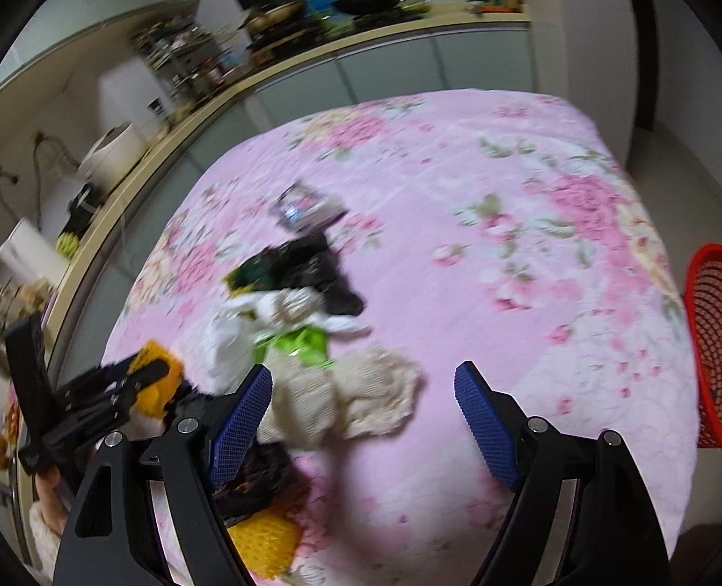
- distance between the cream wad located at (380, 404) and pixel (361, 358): 2.6 centimeters
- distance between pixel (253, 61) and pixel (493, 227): 164.5 centimeters
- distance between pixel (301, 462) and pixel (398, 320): 11.1 centimeters
